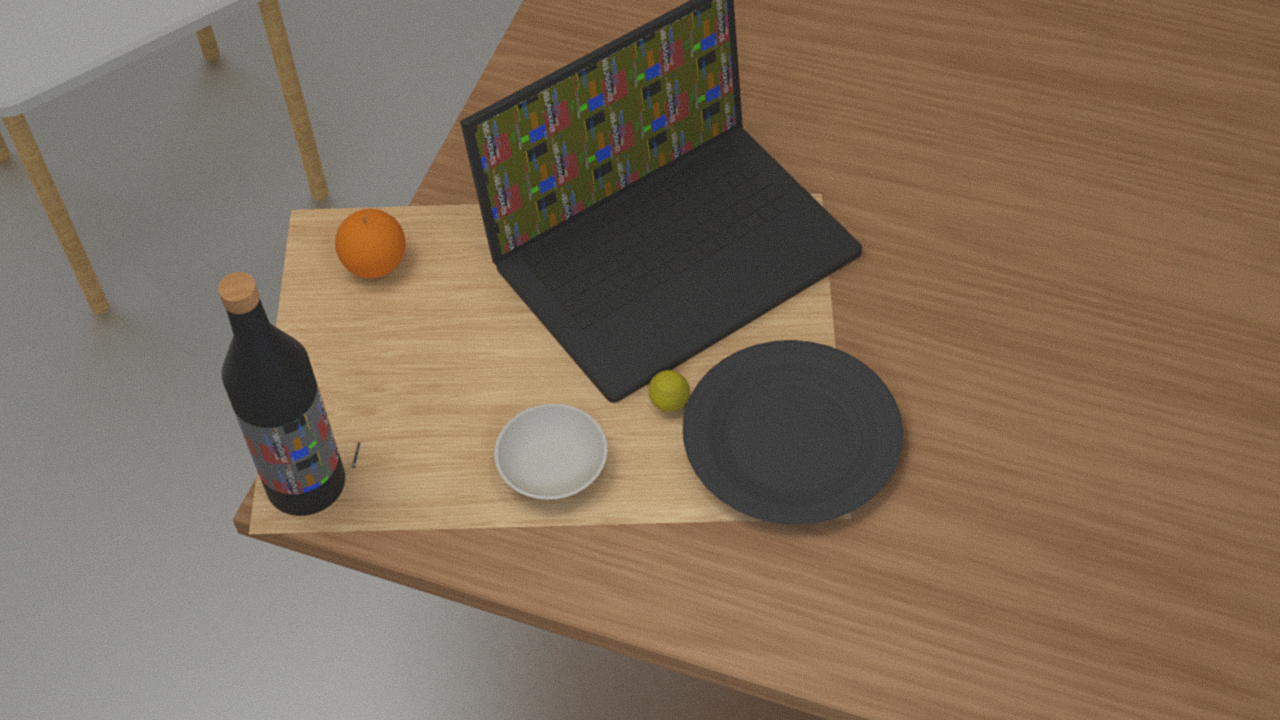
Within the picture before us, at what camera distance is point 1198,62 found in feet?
6.509

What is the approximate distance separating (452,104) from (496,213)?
1212 millimetres

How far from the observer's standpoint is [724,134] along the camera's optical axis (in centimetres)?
192.6

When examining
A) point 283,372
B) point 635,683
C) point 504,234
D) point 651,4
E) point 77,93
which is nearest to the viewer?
point 283,372

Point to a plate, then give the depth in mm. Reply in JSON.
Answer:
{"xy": [792, 432], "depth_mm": 1719}

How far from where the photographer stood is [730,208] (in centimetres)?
187.1

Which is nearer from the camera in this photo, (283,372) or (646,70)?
(283,372)

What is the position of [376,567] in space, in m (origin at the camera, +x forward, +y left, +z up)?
(1.663, 0.242, -0.190)

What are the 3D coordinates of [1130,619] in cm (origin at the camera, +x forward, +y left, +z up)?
(159.9, -43.3, -22.9)

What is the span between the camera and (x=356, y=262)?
5.927 feet

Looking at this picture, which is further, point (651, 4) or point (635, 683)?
point (635, 683)

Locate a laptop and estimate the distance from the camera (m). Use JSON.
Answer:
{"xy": [645, 201], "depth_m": 1.879}

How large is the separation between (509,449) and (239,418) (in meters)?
0.263

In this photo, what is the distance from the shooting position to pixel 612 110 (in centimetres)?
180.0

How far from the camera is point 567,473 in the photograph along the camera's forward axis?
170.1cm

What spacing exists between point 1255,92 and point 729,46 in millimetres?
584

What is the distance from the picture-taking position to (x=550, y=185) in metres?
1.814

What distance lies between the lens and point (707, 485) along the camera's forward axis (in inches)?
65.83

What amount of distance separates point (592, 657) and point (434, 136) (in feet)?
3.166
